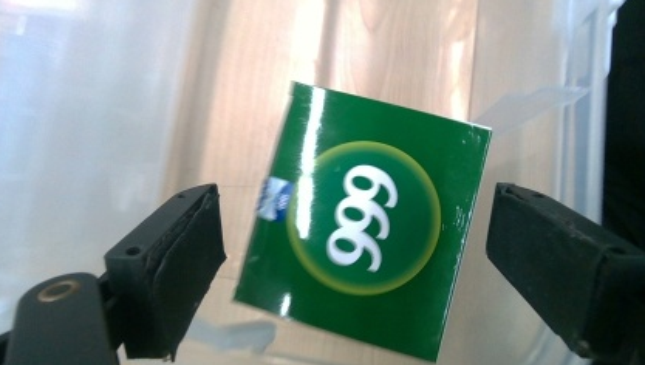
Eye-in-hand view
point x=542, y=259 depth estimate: 3.0 inches.
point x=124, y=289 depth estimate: 2.5 inches.
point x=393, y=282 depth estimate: 4.6 inches.
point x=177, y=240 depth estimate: 2.9 inches.
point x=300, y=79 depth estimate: 8.9 inches.
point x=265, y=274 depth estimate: 4.7 inches.
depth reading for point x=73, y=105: 9.4 inches.
